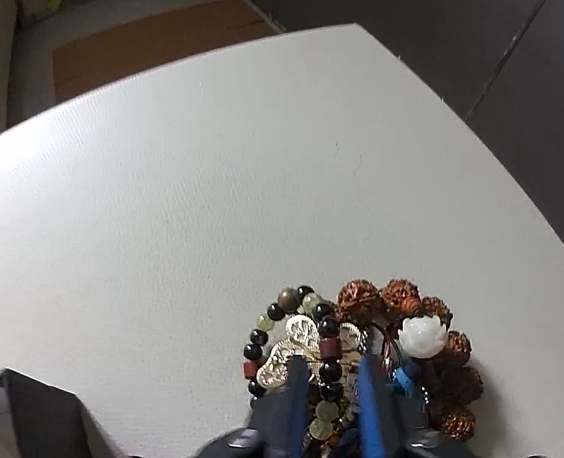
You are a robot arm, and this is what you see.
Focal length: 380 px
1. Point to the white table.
x=146, y=211
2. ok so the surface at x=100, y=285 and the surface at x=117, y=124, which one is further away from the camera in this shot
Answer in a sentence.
The surface at x=117, y=124 is further away.
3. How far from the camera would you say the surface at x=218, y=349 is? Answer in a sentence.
The depth is 15.6 cm.
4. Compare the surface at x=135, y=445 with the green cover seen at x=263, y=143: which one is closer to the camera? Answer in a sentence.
I can't answer that: there isn't a green cover in the photo.
